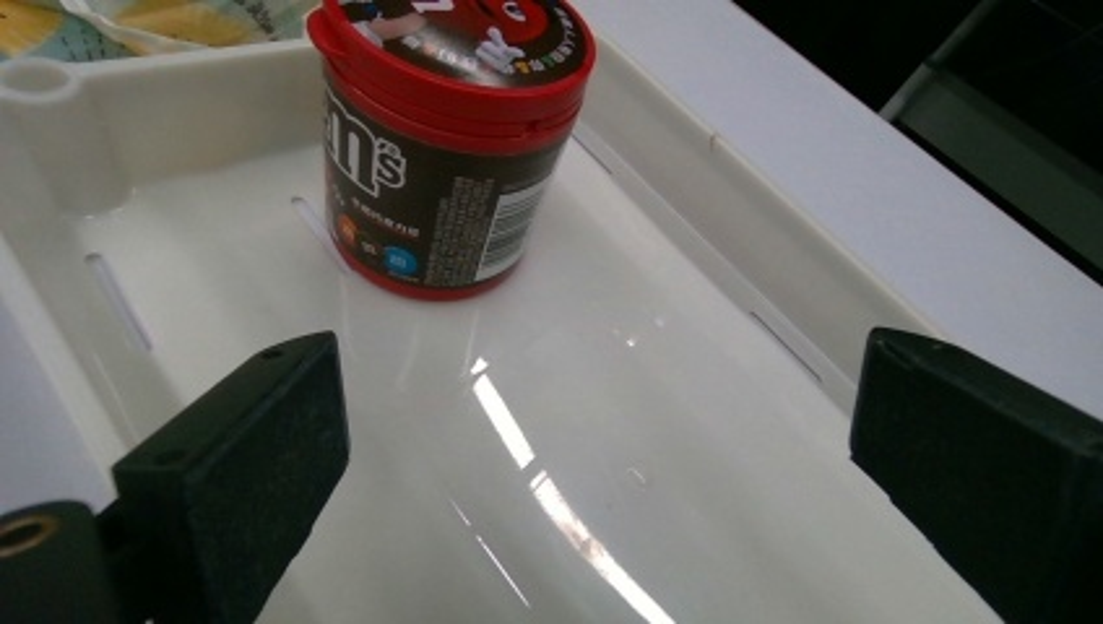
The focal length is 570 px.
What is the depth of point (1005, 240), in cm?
32.8
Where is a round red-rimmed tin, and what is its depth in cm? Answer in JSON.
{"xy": [456, 74], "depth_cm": 11.6}
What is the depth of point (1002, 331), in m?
0.27
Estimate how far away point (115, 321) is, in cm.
14.1
